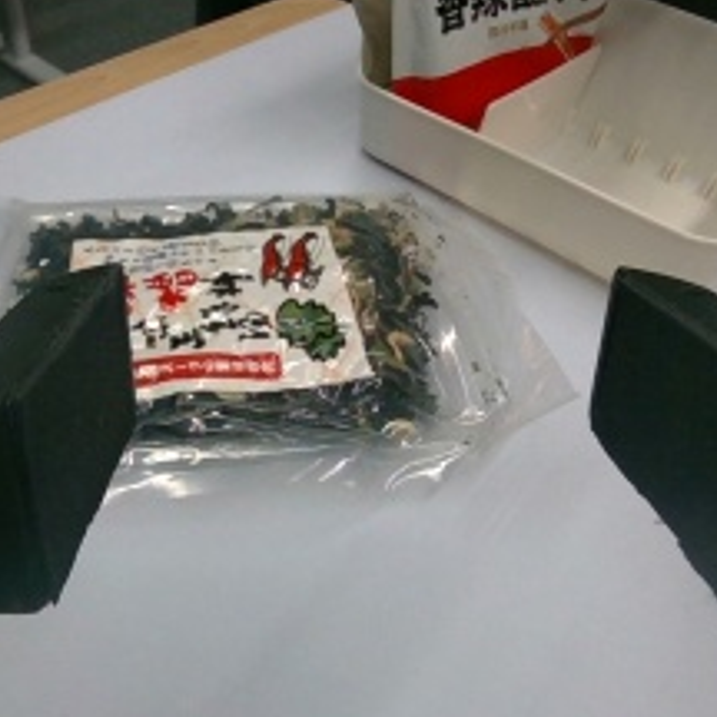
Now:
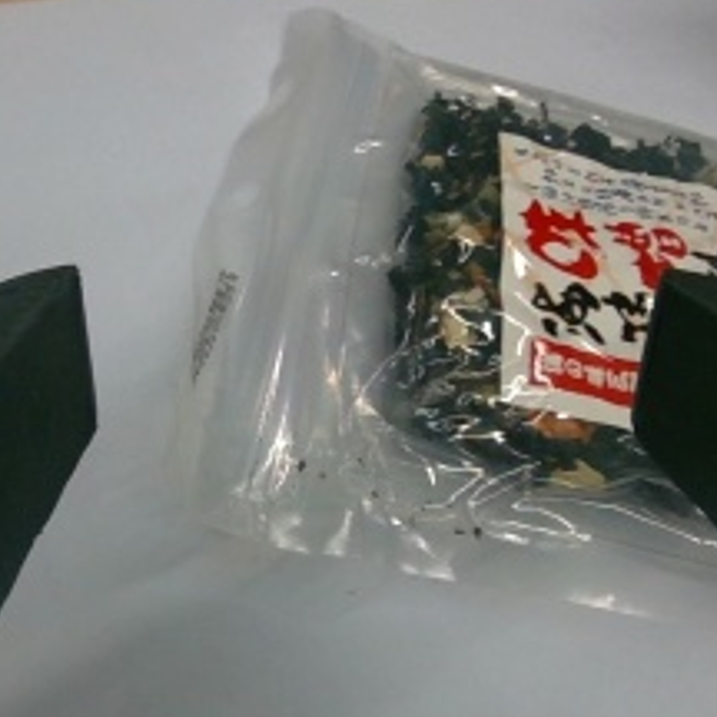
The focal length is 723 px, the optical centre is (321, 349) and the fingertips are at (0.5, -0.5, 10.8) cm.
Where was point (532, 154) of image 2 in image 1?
[96, 249]
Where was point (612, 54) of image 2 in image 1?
[194, 150]
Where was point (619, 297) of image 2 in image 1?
[143, 323]
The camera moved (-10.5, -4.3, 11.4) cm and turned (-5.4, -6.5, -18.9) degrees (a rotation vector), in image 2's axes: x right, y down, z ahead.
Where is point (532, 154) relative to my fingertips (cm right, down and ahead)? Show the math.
Same point in image 1: (96, 249)
Lens distortion: small
Corrected for the turn = (96, 249) rotated by (5.4, 6.5, 18.9) degrees = (233, 129)
Disparity in x = 233 − 532 = -299 px
Pixels from centre = 233 − 321 = -88 px
Depth = (focal length × move right − pixels from centre × move ahead) ÷ disparity = (723 × (-10.5) − (-88) × 11.4) ÷ (-299) = (-7591.5 − (-1003.2)) ÷ (-299) = -6588.3 ÷ (-299) = 22.0 cm
Right of the camera = (x − centre x) × depth ÷ focal length = (532 − 321) × 22.0 ÷ 723 = 6.4 cm
Down from the camera = (y − centre y) × depth ÷ focal length = (154 − 349) × 22.0 ÷ 723 = -5.9 cm
From the fingertips = (right, down, depth) − fingertips = (6.4, -5.9, 22.0) − (0.5, -0.5, 10.8) = (5.9, -5.4, 11.2) cm
Between the fingers? no
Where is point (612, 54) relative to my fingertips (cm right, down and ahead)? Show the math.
Same point in image 1: (194, 150)
Lens distortion: small
Corrected for the turn = (194, 150) rotated by (5.4, 6.5, 18.9) degrees = (357, 60)
Disparity in x = 357 − 612 = -255 px
Pixels from centre = 357 − 321 = 36 px
Depth = (focal length × move right − pixels from centre × move ahead) ÷ disparity = (723 × (-10.5) − 36 × 11.4) ÷ (-255) = (-7591.5 − 410.4) ÷ (-255) = -8001.9 ÷ (-255) = 31.4 cm
Right of the camera = (x − centre x) × depth ÷ focal length = (612 − 321) × 31.4 ÷ 723 = 12.6 cm
Down from the camera = (y − centre y) × depth ÷ focal length = (54 − 349) × 31.4 ÷ 723 = -12.8 cm
From the fingertips = (right, down, depth) − fingertips = (12.6, -12.8, 31.4) − (0.5, -0.5, 10.8) = (12.1, -12.3, 20.6) cm
Between the fingers? no
